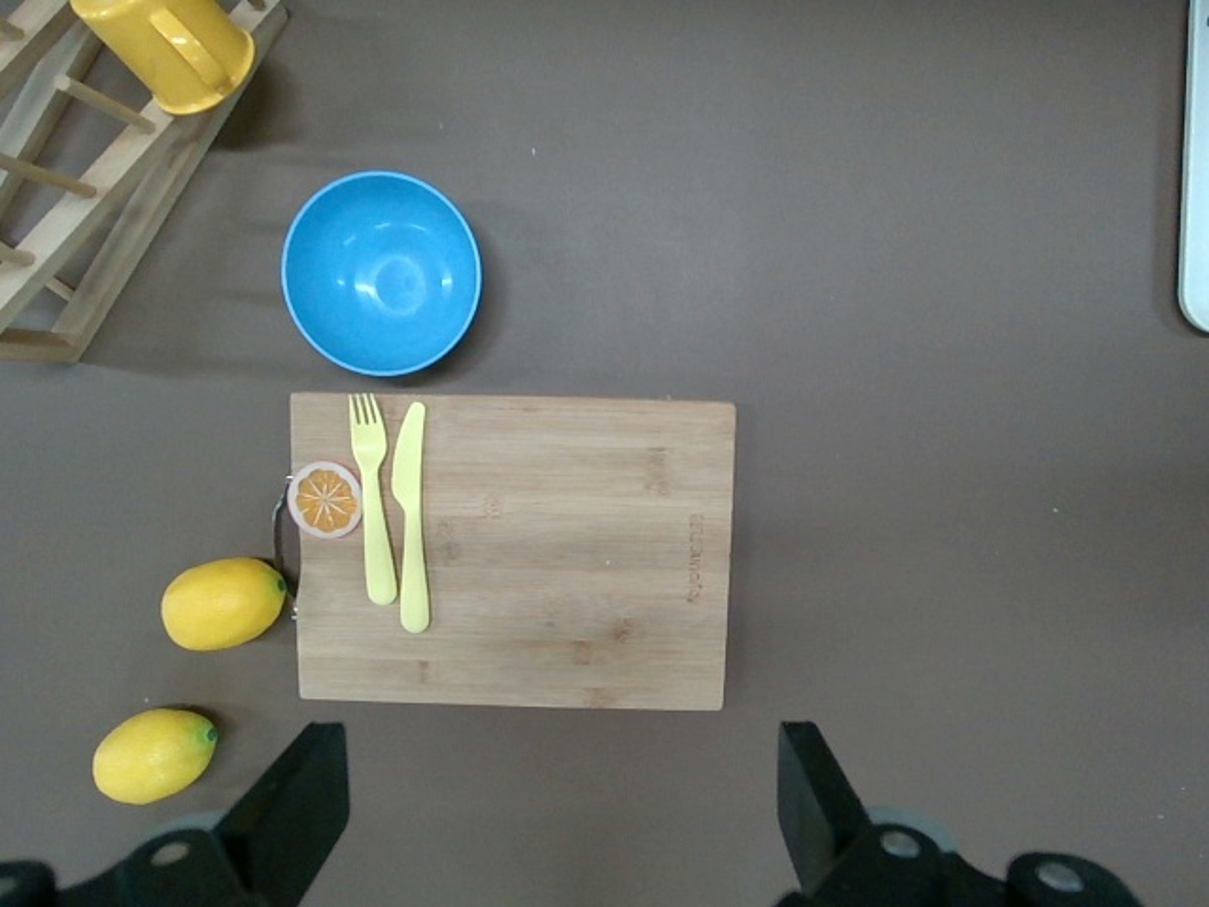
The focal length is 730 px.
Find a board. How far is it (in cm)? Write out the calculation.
Location: (550, 550)
Endpoints: (299, 544), (730, 557)
Size in pixels = sqrt((730 - 299)^2 + (557 - 544)^2) = 431 px
Physical size: about 32.4 cm
Distance = focal length * physical size / size in pixels = 730 * 32.4 / 431 = 54.9 cm
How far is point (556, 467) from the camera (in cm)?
54.2
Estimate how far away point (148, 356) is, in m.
0.548
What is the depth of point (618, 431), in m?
0.539
